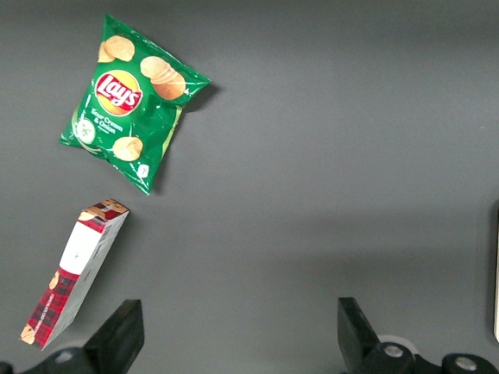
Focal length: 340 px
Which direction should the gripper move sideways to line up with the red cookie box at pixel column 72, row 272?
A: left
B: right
A
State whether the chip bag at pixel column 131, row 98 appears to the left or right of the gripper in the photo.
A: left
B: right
A
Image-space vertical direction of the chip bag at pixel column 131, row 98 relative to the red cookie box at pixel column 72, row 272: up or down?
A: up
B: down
A
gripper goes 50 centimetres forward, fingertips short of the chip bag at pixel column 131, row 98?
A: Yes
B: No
B
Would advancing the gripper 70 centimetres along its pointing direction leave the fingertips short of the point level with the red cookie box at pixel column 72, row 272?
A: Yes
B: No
B
